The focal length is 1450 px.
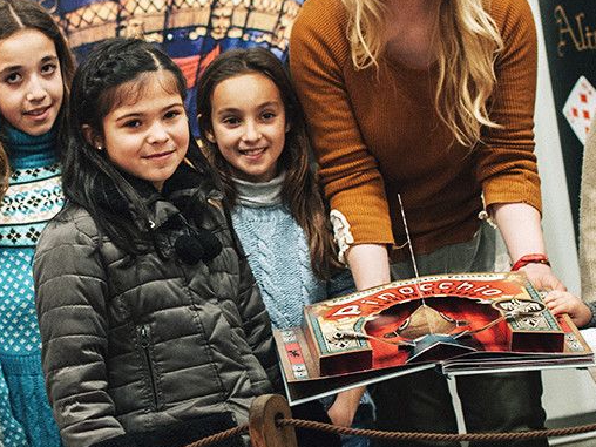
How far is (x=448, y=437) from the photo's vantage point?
2643mm

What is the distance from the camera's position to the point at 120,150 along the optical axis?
114 inches

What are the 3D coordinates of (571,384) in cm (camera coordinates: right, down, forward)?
(91, 54, 492)

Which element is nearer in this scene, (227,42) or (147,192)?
(147,192)

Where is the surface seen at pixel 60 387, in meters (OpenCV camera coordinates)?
(-0.45, 0.31, 2.70)

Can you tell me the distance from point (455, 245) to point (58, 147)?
0.95 m

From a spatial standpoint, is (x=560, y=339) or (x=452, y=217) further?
(x=452, y=217)

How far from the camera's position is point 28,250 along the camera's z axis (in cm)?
318

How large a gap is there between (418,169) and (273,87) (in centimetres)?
38

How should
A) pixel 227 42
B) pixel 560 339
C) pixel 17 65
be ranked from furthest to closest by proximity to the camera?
1. pixel 227 42
2. pixel 17 65
3. pixel 560 339

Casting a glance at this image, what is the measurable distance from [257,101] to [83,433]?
93 cm

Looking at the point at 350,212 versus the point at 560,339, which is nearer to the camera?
the point at 560,339

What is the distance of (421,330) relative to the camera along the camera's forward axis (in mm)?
2695

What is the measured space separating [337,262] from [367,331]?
537mm

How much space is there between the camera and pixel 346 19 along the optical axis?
324 cm

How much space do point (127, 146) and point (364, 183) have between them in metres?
0.62

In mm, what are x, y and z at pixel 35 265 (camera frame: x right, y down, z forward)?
(-510, 83, 2790)

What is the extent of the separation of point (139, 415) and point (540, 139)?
94.5 inches

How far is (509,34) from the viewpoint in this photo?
3282 millimetres

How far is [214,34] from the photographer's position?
408 centimetres

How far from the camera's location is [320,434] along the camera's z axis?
295 centimetres

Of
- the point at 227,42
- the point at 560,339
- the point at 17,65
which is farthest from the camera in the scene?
the point at 227,42

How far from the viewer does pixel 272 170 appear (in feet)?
10.9
